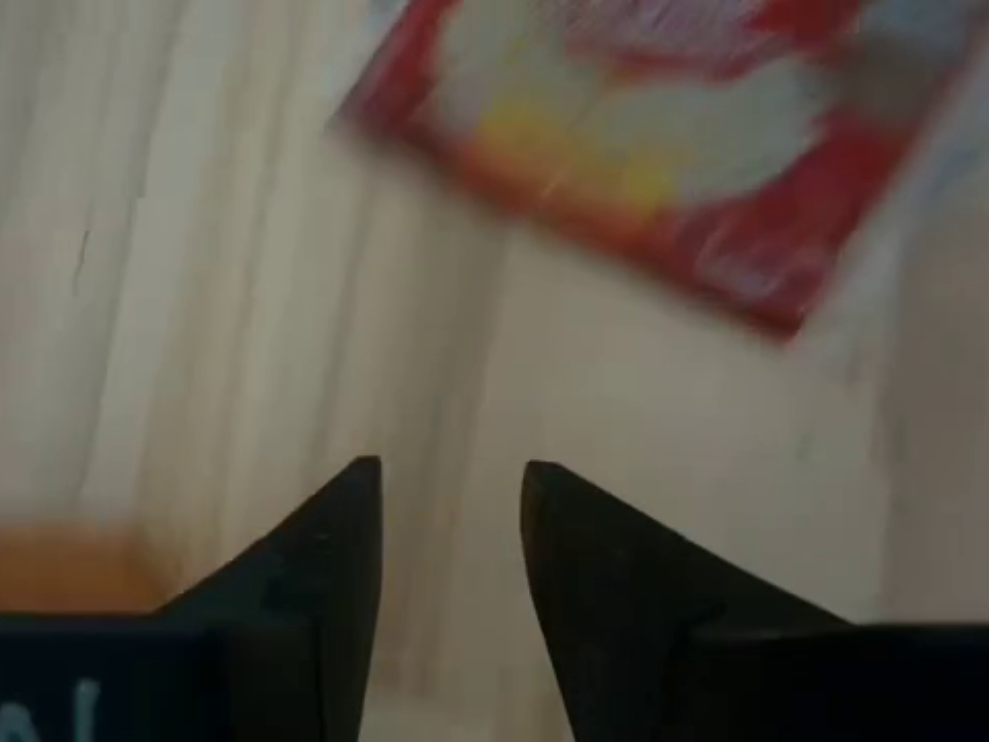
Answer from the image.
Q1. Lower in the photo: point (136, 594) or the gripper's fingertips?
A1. Point (136, 594).

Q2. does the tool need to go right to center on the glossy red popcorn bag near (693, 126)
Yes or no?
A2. Yes.

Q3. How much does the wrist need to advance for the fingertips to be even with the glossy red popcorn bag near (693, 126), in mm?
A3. About 116 mm.

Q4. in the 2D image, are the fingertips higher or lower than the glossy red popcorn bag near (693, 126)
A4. Lower.

